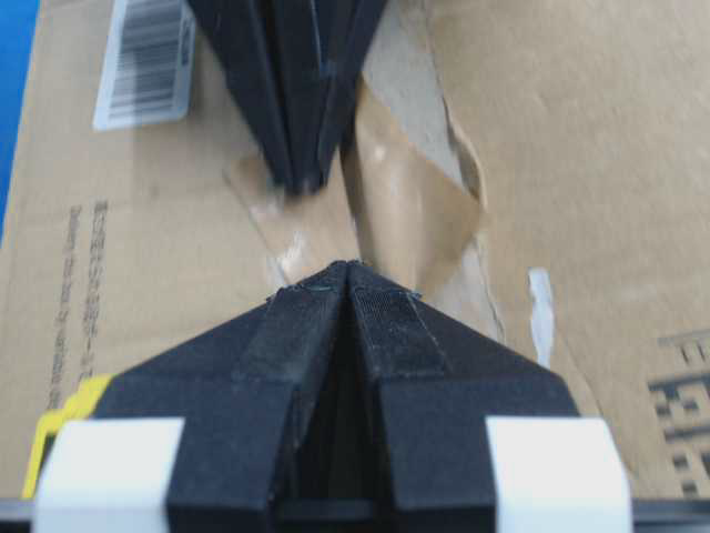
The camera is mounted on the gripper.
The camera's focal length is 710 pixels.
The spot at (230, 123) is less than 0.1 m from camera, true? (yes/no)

no

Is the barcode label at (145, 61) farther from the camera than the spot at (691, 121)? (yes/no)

yes

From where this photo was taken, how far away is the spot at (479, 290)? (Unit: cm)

I'd estimate 15.6 cm.

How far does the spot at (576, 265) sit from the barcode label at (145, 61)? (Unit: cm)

That's roughly 13.8 cm.

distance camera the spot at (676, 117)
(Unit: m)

Roughly 0.165 m from the viewpoint.

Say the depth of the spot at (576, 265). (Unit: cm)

Around 15.5 cm.

